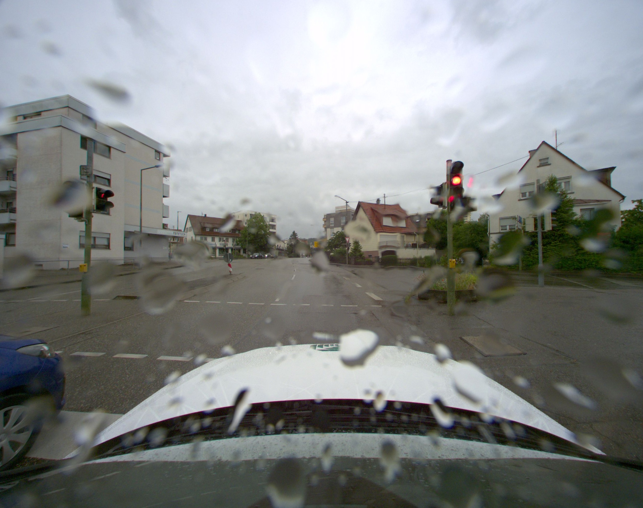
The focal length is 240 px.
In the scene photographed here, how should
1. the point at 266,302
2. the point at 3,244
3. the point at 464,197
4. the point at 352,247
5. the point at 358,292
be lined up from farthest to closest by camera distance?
the point at 352,247, the point at 3,244, the point at 358,292, the point at 266,302, the point at 464,197

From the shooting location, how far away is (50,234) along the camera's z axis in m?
20.2

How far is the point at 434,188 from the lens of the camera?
18.7 ft

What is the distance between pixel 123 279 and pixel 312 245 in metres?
38.5

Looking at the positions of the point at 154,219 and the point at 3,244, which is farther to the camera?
the point at 154,219

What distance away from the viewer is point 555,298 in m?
6.61

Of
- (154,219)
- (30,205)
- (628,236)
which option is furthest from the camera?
(154,219)

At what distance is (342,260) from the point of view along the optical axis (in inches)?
1305

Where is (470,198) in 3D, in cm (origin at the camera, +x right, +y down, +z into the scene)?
(312, -116, 520)

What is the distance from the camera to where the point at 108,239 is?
77.2ft

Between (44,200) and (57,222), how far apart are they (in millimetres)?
2472

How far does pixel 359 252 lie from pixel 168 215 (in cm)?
2607

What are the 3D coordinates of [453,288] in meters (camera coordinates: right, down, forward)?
(3.61, 1.01, 6.79)

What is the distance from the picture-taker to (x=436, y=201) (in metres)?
5.75

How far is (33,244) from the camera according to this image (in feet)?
67.3

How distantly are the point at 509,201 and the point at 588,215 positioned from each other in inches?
210

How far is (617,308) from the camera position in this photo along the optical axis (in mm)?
5302

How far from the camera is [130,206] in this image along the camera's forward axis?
2738cm

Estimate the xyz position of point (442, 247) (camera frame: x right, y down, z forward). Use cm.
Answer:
(1968, -78, 4066)

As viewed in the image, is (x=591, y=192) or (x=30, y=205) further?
(x=30, y=205)

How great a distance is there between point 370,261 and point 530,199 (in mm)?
16156

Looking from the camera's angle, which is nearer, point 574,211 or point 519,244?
point 574,211

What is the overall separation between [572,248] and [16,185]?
4542cm
